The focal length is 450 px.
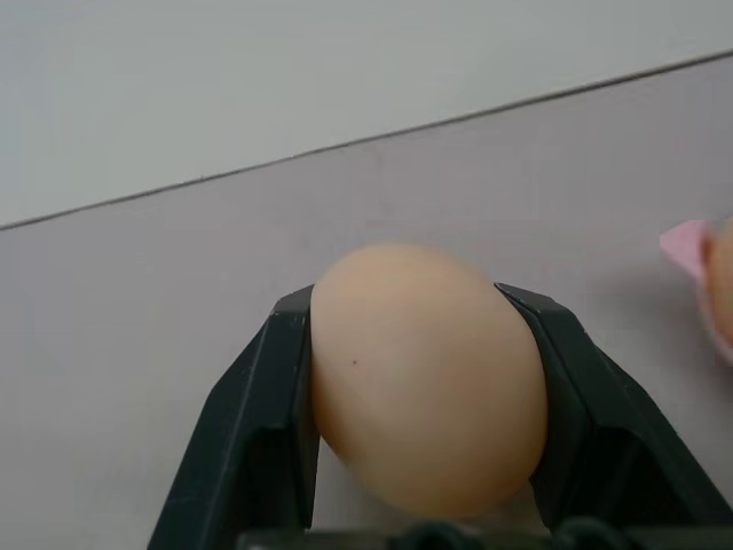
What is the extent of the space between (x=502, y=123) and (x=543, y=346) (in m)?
0.117

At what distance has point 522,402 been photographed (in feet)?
0.214

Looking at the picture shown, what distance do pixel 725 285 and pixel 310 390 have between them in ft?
0.234

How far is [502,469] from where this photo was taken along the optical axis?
0.064 m

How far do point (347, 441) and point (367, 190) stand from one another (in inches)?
3.99

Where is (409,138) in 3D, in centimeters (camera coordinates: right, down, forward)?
(1.6, -5.2, 16.7)

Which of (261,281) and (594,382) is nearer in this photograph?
(594,382)

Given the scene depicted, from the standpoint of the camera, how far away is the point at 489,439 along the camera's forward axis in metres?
0.063

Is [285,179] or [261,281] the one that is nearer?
[261,281]

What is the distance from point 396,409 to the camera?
0.064 m

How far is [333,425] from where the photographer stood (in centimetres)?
6.9

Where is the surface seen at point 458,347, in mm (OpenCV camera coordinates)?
(13, 10, 65)

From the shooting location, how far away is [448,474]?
0.063 m

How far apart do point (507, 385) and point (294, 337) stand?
0.108ft

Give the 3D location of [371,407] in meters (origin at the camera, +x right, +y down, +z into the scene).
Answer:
(0.001, 0.019, 0.065)

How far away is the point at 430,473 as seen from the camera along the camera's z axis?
0.063 metres

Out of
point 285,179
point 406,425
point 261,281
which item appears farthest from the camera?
point 285,179

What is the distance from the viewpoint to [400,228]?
0.140m

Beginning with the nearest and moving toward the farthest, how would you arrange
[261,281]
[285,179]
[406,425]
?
[406,425] < [261,281] < [285,179]

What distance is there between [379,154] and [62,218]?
0.124 meters

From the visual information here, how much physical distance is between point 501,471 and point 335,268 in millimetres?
42

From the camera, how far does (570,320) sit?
0.076 metres

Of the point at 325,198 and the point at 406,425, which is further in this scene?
the point at 325,198
